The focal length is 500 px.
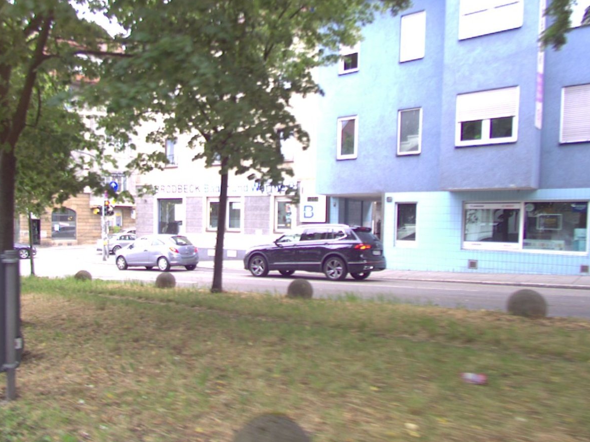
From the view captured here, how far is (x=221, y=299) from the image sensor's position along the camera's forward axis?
892cm

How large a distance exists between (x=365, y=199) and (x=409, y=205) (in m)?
2.57

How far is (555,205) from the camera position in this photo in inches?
649

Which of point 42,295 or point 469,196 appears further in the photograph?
point 469,196

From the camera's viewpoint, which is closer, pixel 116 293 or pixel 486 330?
pixel 486 330

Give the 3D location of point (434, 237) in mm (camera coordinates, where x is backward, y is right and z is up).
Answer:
(-18232, 4759, -562)

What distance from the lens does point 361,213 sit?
85.6 feet

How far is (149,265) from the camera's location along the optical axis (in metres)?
19.2

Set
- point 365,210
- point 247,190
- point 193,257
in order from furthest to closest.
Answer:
1. point 365,210
2. point 247,190
3. point 193,257

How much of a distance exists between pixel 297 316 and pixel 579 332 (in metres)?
3.35

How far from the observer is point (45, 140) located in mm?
6799

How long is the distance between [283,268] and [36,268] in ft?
46.2

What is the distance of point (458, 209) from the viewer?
17.8 metres

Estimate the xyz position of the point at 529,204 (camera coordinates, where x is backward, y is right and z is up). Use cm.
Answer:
(-1670, 719, 45)

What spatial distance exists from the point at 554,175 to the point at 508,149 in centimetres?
161

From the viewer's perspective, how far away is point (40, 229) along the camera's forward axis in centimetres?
3874

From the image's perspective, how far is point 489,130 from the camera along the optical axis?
1919 cm

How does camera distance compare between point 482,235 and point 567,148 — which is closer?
point 567,148

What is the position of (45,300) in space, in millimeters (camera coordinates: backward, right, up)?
(-8705, -4606, -1419)

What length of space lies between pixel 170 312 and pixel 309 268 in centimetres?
819

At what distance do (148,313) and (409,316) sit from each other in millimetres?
3738

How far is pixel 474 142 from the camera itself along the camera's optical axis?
54.6ft

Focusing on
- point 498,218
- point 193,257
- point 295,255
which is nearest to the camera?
point 295,255
